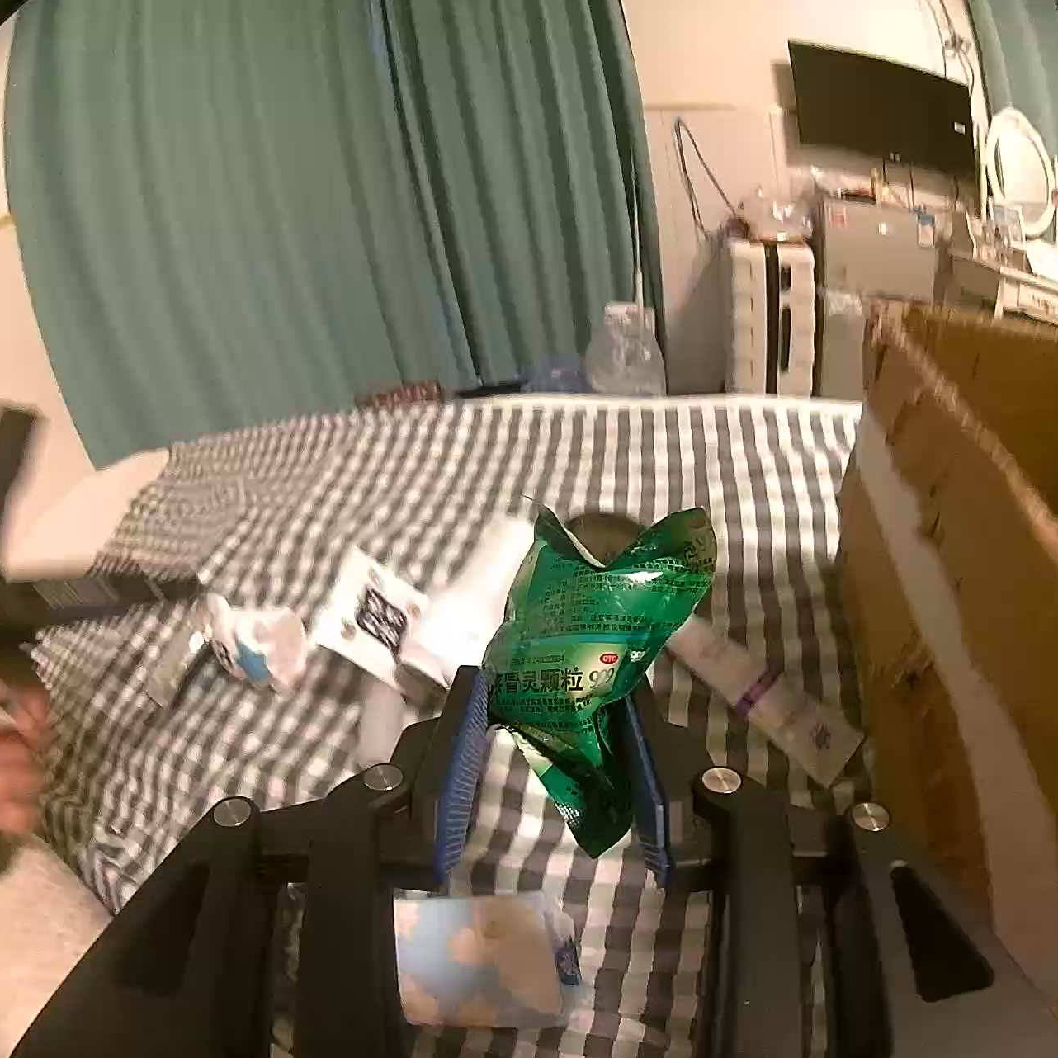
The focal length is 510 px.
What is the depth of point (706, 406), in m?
0.378
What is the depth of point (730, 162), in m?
1.300
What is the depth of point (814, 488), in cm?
28.9
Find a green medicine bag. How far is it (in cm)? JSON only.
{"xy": [594, 649], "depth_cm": 10.6}
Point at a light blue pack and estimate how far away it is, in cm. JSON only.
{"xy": [479, 963], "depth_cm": 12.3}
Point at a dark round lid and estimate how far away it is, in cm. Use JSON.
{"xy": [602, 526], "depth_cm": 24.3}
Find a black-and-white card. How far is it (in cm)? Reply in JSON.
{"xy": [375, 612], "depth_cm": 24.0}
